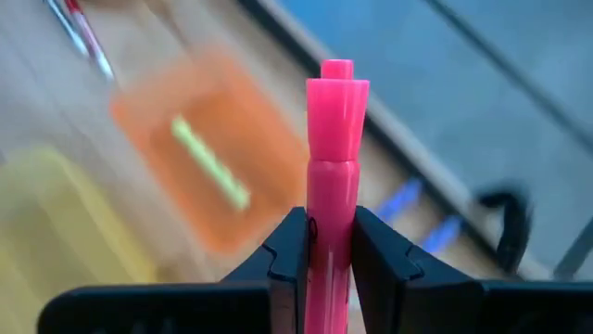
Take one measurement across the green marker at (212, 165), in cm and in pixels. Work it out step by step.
True size ≈ 13.1 cm
Edge pixels: (174, 120), (247, 206)
Apparent size = sqrt((247 - 174)^2 + (206 - 120)^2) = 113 px
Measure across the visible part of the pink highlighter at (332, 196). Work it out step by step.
True size ≈ 1.5 cm
Edge pixels: (308, 196), (357, 196)
Apparent size = 357 - 308 = 49 px
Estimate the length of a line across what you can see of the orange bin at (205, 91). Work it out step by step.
True size ≈ 15.5 cm
Edge pixels: (162, 186), (274, 107)
Apparent size = sqrt((274 - 162)^2 + (186 - 107)^2) = 137 px
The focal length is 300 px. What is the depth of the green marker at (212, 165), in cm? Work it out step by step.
Depth = focal length * true size / apparent size = 300 * 13.1 / 113 = 34.8 cm
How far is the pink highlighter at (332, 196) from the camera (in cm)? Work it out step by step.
Depth = focal length * true size / apparent size = 300 * 1.5 / 49 = 9.2 cm
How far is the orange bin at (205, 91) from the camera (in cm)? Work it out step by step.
Depth = focal length * true size / apparent size = 300 * 15.5 / 137 = 33.9 cm
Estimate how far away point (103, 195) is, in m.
0.311
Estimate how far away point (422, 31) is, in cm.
111.4
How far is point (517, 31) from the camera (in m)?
1.180
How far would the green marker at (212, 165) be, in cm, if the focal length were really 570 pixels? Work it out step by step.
Depth = focal length * true size / apparent size = 570 * 13.1 / 113 = 66.1 cm
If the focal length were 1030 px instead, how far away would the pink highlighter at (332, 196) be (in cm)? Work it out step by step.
Depth = focal length * true size / apparent size = 1030 * 1.5 / 49 = 31.5 cm
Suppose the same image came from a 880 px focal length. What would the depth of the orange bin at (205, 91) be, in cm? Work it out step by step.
Depth = focal length * true size / apparent size = 880 * 15.5 / 137 = 99.6 cm
